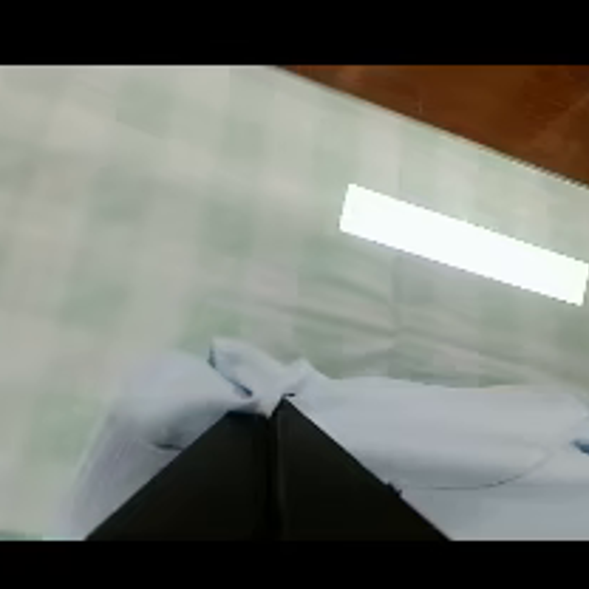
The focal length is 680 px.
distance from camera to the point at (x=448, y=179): 59cm
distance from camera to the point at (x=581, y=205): 65cm
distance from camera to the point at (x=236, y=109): 53cm
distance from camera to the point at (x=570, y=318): 58cm
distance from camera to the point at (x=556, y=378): 55cm
